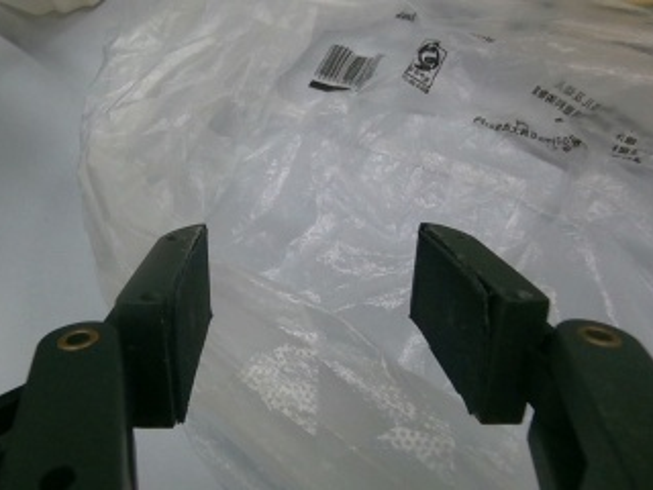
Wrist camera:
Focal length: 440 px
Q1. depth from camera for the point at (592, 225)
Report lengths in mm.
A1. 164 mm

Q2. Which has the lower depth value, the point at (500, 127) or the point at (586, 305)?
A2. The point at (586, 305)

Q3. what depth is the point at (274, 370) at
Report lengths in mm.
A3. 160 mm

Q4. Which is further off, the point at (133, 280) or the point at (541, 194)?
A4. The point at (541, 194)

